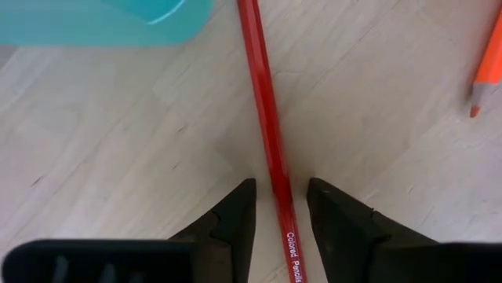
**To set a cup at the far right of the pair in the image, next to which object should it go, the red pencil near [255, 62] or the orange pencil near [489, 75]?**
the orange pencil

**Dragging a cursor across the photo from the left edge to the right edge, which would it pass first, the red pencil near [255, 62] or the orange pencil near [489, 75]?**
the red pencil

